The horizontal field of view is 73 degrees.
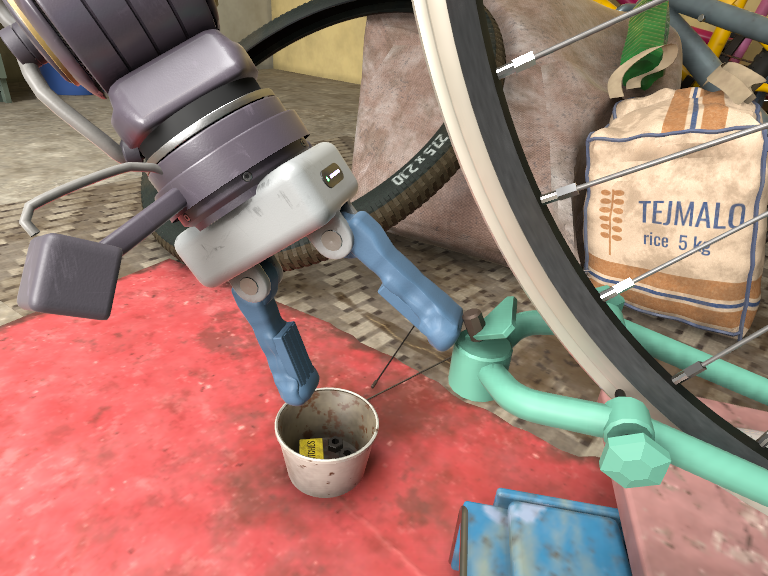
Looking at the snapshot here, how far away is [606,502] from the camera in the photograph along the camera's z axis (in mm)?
469

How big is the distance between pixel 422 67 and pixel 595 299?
0.808 m

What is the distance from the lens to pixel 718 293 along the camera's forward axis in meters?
0.703

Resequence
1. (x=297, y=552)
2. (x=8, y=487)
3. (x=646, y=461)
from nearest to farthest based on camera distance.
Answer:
1. (x=646, y=461)
2. (x=297, y=552)
3. (x=8, y=487)

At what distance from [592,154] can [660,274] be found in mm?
199

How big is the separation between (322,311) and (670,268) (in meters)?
0.491

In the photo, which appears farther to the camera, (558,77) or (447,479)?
(558,77)

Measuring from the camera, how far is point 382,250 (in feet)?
0.703

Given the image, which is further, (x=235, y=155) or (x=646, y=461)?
(x=235, y=155)

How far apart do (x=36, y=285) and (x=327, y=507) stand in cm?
35.6

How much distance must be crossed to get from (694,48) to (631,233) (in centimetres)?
61.6

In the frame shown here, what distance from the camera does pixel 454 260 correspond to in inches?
35.50

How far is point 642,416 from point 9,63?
267.9 cm

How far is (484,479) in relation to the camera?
483mm

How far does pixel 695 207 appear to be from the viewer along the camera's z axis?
68.5cm

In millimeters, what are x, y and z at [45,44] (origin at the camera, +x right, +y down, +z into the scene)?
(-120, -86, 182)

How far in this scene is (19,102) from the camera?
1.800 metres

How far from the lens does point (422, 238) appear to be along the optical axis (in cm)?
91.9

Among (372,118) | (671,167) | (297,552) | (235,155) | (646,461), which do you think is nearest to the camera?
(646,461)

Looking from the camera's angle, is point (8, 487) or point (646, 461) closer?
point (646, 461)

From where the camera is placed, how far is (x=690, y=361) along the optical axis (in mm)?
240

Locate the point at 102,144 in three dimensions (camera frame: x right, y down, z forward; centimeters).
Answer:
(-10.9, -5.6, 19.9)

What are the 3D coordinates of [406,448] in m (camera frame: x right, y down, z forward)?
(0.022, 0.159, 0.510)
